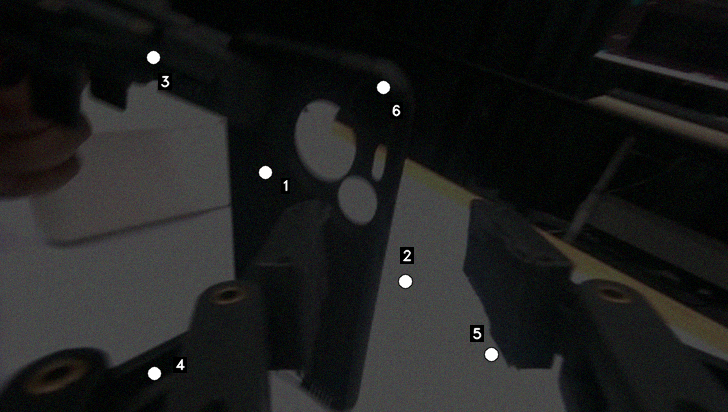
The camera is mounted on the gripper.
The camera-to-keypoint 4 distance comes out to six centimetres.
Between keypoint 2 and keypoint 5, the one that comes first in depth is keypoint 5.
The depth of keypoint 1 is fifteen centimetres.
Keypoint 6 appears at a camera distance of twelve centimetres.
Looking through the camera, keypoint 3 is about thirteen centimetres away.
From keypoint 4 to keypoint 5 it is twenty-eight centimetres.
